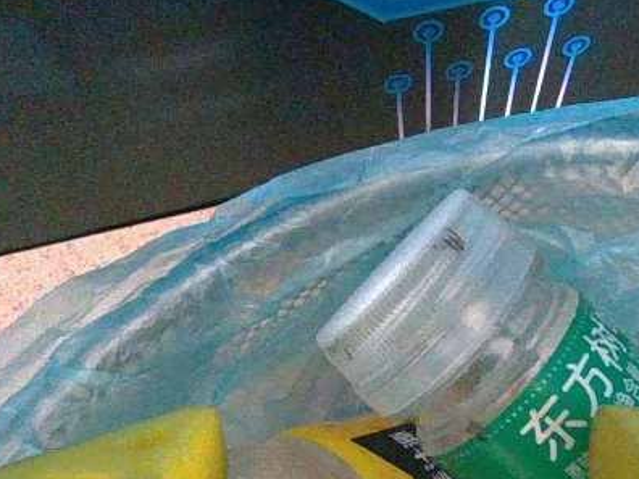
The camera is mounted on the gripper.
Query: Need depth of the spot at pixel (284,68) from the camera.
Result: Roughly 33.7 centimeters.
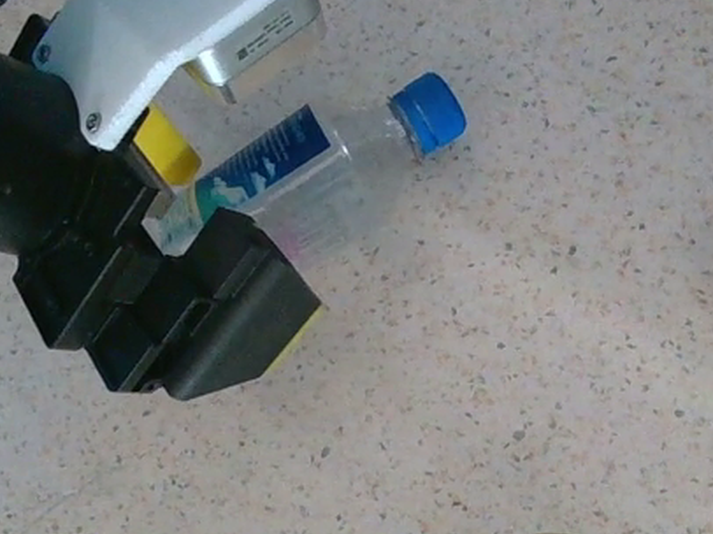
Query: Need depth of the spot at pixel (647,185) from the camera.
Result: Roughly 31.0 centimeters.
